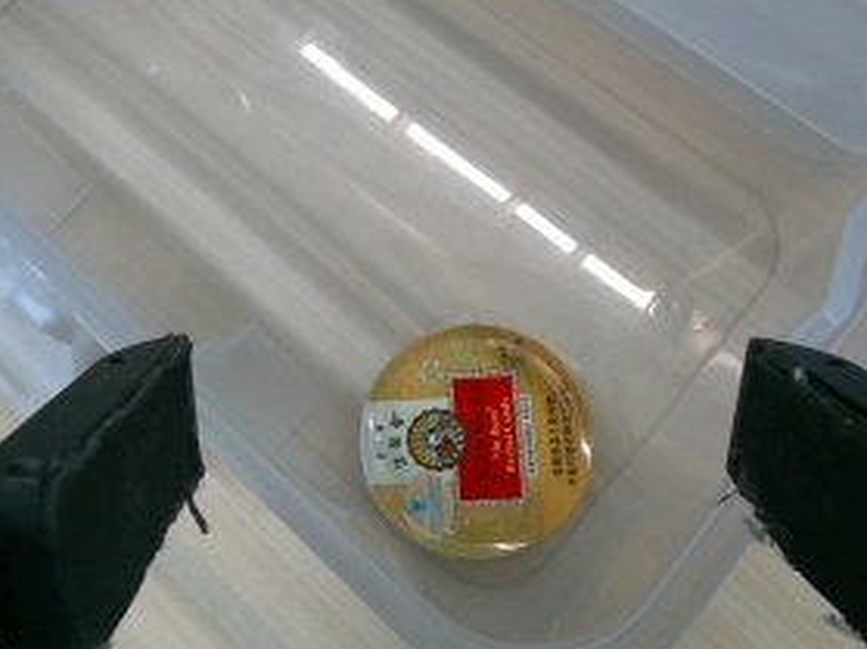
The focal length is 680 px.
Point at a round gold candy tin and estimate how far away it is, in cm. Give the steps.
Location: (473, 417)
Opposite edges: (475, 327), (475, 557)
Apparent size = 557 - 327 = 230 px
Actual size ≈ 6.7 cm
Distance = focal length × actual size / apparent size = 680 × 6.7 / 230 = 19.8 cm
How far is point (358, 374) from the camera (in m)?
0.235
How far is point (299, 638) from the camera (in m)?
0.213
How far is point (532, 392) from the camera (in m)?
0.201
